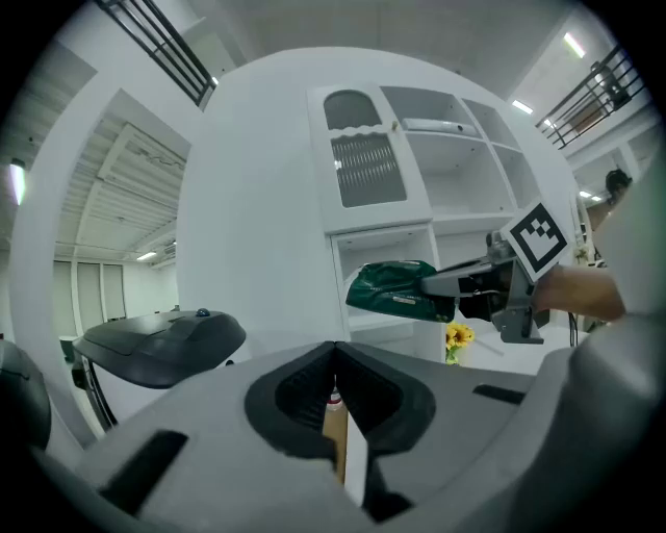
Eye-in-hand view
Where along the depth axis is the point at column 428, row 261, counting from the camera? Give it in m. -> 0.415 meters
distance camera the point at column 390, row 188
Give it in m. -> 0.389 meters
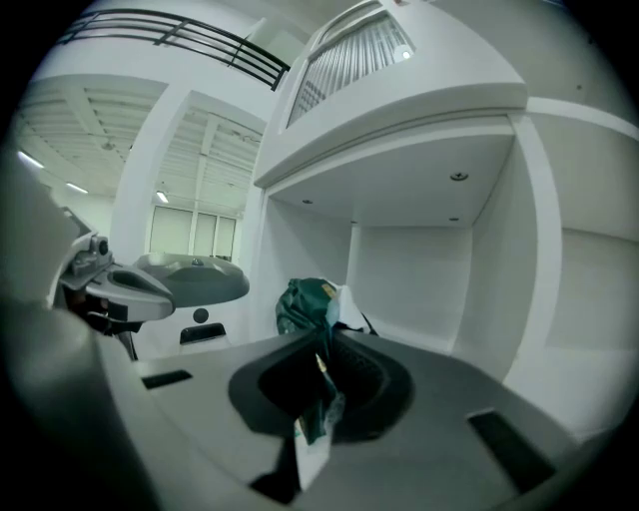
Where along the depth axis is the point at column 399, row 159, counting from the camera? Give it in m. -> 0.093 meters
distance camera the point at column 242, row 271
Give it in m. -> 0.637 meters
